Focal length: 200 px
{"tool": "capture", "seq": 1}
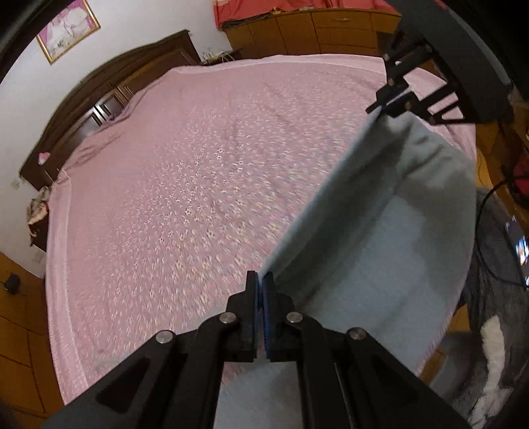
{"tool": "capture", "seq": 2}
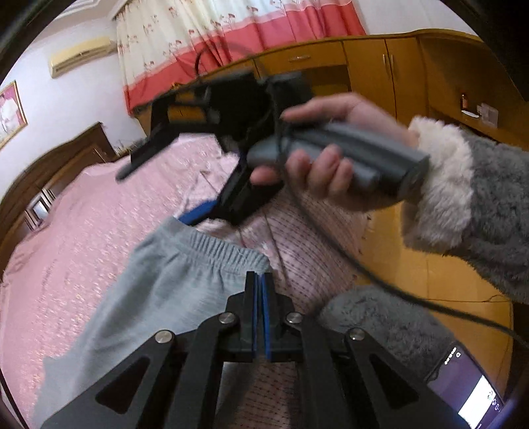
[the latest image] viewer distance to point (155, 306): 15.4cm
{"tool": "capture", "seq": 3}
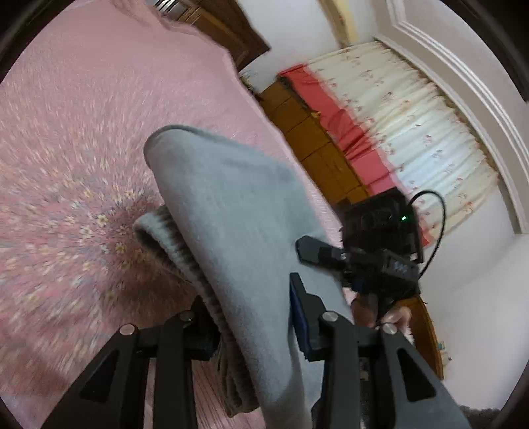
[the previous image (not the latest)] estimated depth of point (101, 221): 38.2cm
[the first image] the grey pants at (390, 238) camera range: 22.6cm
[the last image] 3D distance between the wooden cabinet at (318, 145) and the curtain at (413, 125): 117.9cm
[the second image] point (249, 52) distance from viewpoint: 119.8cm
